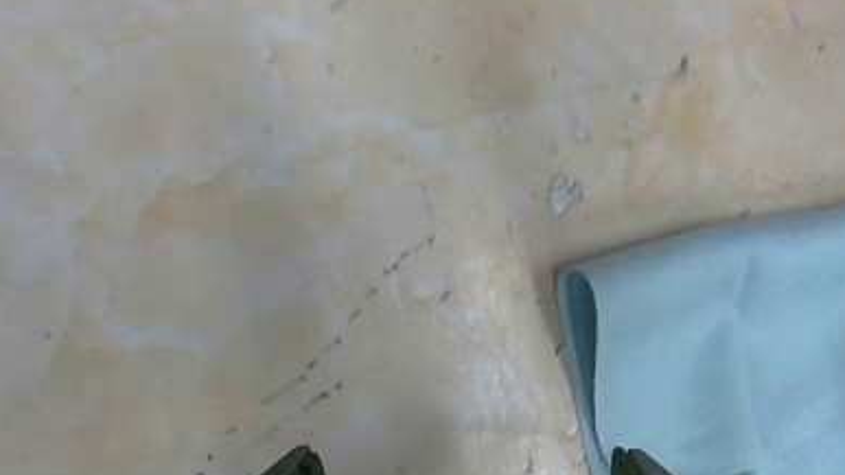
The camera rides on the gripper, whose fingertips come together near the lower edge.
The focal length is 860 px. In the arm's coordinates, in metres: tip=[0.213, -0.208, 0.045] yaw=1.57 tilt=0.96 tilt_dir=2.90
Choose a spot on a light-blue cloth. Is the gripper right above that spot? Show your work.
Light-blue cloth: pixel (800, 360)
Going straight down, the gripper lands at: (421, 460)
Error right in the picture ≈ 0.095 m
Error up in the picture ≈ 0.022 m
Picture right, in the arm's axes = (cos(yaw), sin(yaw)) = (cos(1.57), sin(1.57)) = (0.001, 1.000)
Picture up, in the arm's axes = (-sin(yaw), cos(yaw)) = (-1.000, 0.001)
Move = error right × picture right + error up × picture up = 0.095 × (0.001, 1.000) + 0.022 × (-1.000, 0.001) = (-0.022, 0.095) m
New position = tip + move = (0.213, -0.208) + (-0.022, 0.095) = (0.191, -0.113) m
Distance to move = √((-0.022)² + 0.095²) = 0.098 m
Lined up (within 0.02 m)? 0.098 ≥ 0.02, so no
